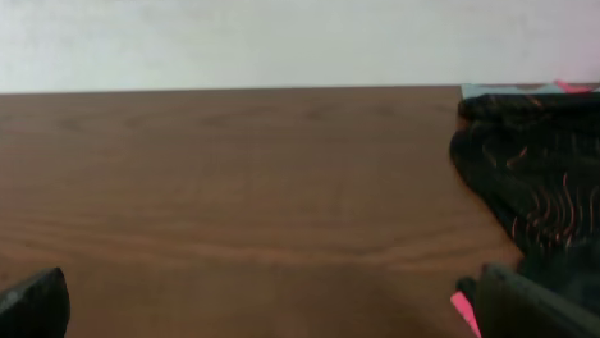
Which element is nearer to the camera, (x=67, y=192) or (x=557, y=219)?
(x=557, y=219)

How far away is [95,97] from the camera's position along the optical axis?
0.588 meters

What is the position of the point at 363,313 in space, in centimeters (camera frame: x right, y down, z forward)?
(4.3, 9.7, 29.1)

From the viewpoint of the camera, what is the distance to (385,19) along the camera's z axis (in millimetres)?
549

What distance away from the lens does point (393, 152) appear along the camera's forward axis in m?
0.459

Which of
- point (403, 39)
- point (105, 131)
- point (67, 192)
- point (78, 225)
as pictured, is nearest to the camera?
point (78, 225)

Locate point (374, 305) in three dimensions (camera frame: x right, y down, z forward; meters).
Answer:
(0.050, 0.094, 0.296)

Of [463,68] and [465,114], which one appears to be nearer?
[465,114]

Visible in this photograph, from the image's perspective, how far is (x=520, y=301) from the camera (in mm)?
82

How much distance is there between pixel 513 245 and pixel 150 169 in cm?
34.6

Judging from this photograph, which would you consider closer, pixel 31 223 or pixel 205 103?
pixel 31 223

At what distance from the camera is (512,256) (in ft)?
1.099

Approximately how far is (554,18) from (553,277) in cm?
38.5

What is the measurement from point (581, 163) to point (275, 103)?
0.348m

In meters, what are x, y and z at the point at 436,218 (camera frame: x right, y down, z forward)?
(0.117, 0.042, 0.371)

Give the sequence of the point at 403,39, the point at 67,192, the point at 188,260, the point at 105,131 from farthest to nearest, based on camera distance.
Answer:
the point at 403,39
the point at 105,131
the point at 67,192
the point at 188,260

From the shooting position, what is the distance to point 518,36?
1.826ft

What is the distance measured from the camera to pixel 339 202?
1.277 feet

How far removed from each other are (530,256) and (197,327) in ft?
0.820

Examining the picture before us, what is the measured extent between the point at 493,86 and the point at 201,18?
413mm

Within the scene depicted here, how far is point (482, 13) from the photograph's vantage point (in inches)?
21.28

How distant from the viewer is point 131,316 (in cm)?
28.4

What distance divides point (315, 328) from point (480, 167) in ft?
0.807
